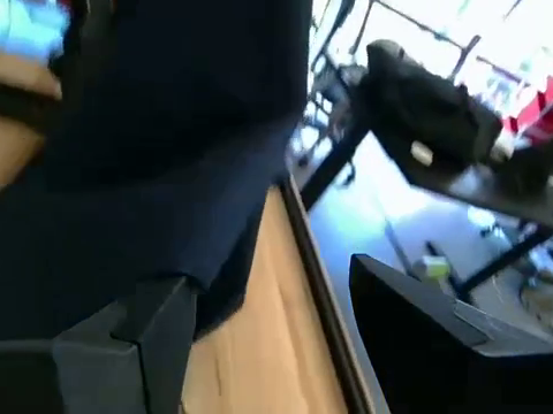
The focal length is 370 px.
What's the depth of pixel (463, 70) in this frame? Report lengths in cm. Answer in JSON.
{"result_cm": 385.5}

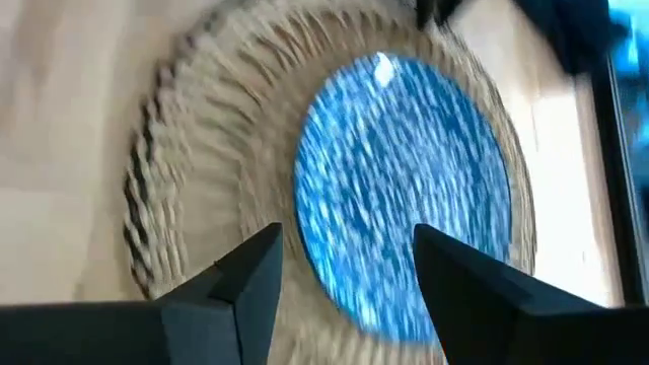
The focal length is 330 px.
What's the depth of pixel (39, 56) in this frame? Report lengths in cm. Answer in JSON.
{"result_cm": 16.7}

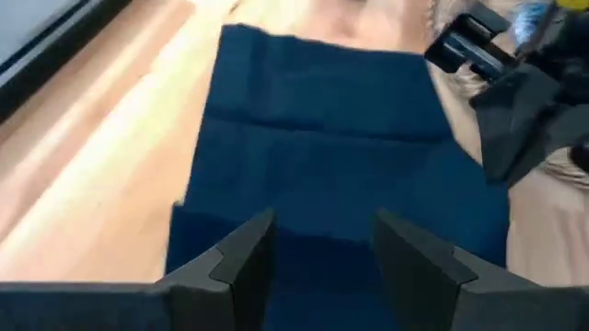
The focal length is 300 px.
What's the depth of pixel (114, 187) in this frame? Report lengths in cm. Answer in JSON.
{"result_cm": 20.1}

